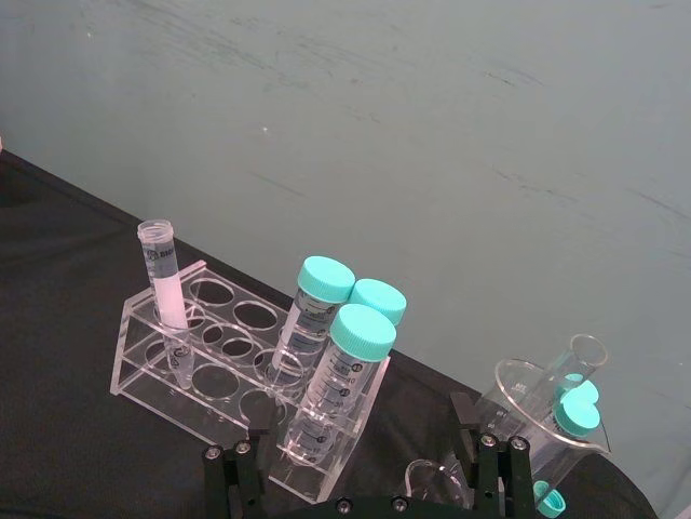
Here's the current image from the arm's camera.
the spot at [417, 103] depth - 66 cm
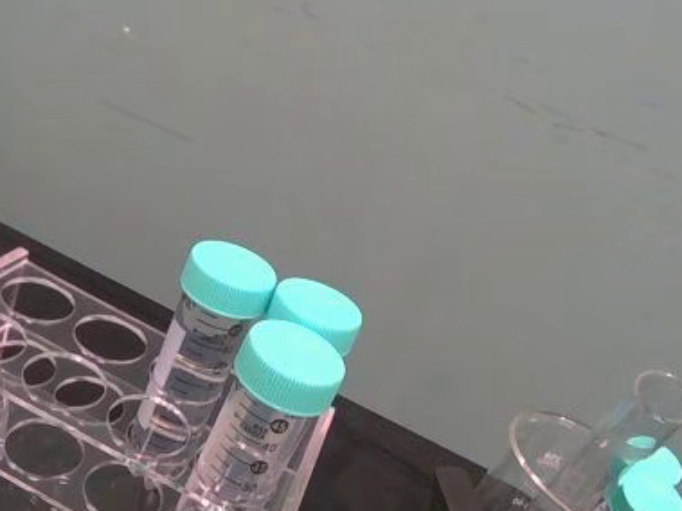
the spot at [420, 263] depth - 76 cm
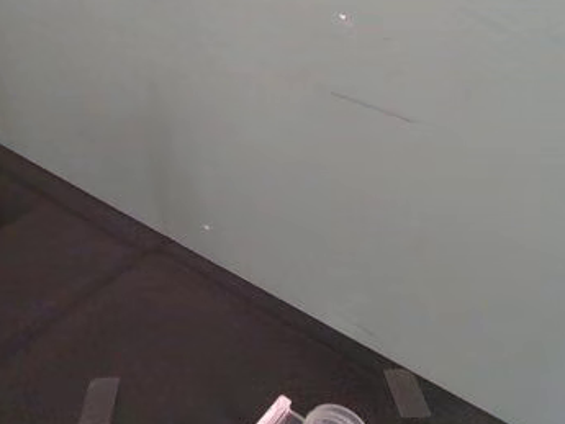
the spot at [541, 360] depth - 74 cm
